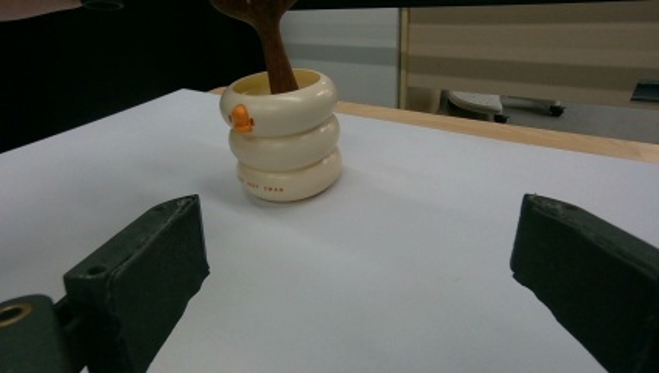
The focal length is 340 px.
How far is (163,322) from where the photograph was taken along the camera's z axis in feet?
0.226

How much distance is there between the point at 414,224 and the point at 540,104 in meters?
2.062

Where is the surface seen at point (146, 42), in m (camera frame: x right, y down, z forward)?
(-0.494, -0.390, 0.912)

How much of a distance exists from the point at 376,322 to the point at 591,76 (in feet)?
4.442

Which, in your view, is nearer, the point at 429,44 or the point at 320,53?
the point at 429,44

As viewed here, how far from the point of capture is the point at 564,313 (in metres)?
0.078

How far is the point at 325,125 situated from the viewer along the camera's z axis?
0.958 feet

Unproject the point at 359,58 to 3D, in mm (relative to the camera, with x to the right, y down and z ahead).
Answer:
(141, -585, 1542)

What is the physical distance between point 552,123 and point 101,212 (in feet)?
6.568

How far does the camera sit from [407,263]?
236mm

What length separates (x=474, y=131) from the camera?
1.419 feet

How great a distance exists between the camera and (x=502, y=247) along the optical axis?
24.1 cm

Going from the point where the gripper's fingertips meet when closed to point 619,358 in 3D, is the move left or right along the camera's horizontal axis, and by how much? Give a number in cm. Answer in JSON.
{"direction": "right", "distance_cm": 4.8}

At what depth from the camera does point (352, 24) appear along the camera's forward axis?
1483 mm

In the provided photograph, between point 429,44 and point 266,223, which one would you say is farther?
point 429,44

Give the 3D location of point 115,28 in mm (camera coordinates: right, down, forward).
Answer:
(-532, -394, 838)

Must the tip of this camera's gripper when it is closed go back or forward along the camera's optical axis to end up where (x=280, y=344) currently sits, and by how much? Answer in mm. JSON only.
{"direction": "forward", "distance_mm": 80}

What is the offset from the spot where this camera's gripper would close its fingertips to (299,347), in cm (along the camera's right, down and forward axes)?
(-2.6, 8.4, 7.8)

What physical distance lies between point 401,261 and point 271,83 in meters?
0.186

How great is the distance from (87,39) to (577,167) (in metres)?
0.986

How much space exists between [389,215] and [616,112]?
2.133 metres

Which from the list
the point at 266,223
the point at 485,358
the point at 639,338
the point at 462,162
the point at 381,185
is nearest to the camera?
the point at 639,338

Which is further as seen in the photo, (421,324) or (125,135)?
(125,135)

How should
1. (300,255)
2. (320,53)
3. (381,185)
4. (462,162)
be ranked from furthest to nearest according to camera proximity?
(320,53), (462,162), (381,185), (300,255)

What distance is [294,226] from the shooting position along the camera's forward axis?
0.281 m

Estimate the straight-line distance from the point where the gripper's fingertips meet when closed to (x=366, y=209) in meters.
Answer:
0.182

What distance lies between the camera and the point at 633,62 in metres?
1.062
